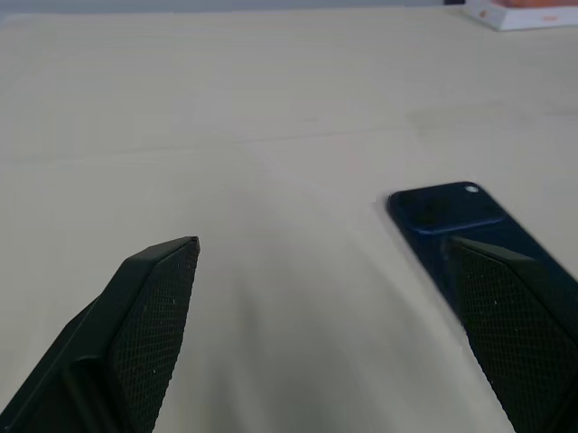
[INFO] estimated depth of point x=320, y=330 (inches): 6.6
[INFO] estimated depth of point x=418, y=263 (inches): 8.0
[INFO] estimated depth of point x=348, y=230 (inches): 8.6
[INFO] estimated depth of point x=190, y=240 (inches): 3.8
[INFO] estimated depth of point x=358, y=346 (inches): 6.3
